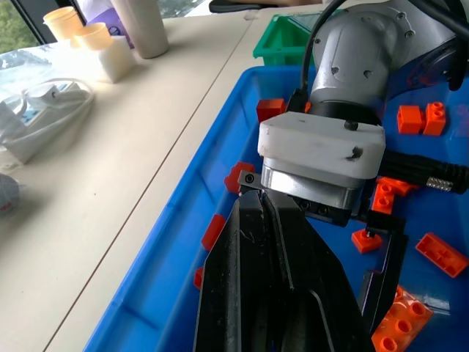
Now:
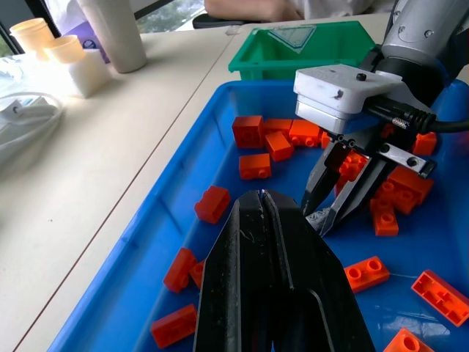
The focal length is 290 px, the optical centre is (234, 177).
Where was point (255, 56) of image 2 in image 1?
[276, 41]
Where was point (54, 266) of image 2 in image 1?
[102, 231]
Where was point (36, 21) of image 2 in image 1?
[66, 10]
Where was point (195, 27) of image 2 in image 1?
[212, 11]
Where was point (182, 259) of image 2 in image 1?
[216, 223]
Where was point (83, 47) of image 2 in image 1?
[110, 34]
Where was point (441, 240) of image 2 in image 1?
[444, 209]
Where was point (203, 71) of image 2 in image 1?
[224, 56]
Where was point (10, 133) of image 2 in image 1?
[51, 116]
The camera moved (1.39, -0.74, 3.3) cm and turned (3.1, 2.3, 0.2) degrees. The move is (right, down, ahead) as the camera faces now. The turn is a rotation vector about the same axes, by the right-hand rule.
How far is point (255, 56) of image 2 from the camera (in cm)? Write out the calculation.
Match in image 1: (276, 41)
Lens distortion: small
With the camera's turn undone = (276, 41) rotated by (-3.1, -2.3, -0.2) degrees = (263, 60)
Parallax in x = 263 − 255 = 8 px, too small to triangulate
Depth ≈ 38.4 cm
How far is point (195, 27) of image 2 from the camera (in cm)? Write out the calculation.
Match in image 1: (212, 11)
Lens distortion: small
With the camera's turn undone = (212, 11) rotated by (-3.1, -2.3, -0.2) degrees = (201, 31)
Parallax in x = 201 − 195 = 6 px, too small to triangulate
Depth ≈ 93.8 cm
